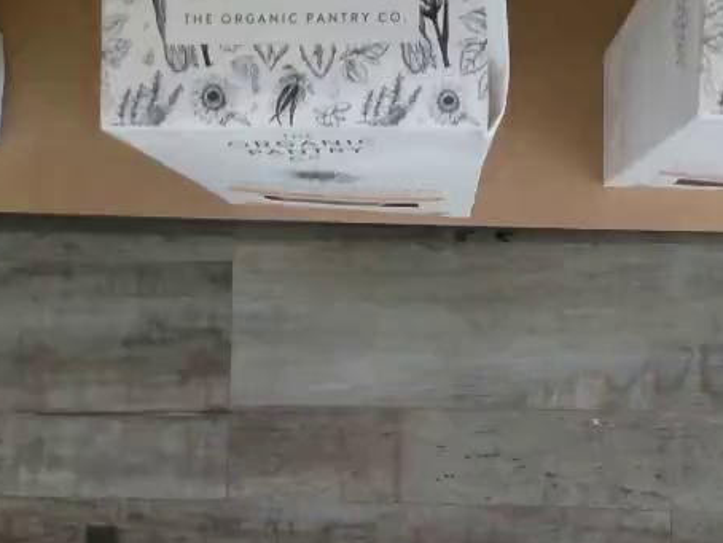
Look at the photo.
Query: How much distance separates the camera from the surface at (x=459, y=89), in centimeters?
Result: 28.6 centimeters
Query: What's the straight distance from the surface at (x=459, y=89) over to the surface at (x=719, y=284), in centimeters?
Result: 29.9 centimeters
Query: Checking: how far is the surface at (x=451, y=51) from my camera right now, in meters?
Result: 0.283 meters
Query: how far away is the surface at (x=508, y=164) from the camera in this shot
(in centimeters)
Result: 46.9 centimeters
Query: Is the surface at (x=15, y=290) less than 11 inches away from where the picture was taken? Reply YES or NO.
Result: NO
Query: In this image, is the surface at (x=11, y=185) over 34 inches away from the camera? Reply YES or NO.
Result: NO
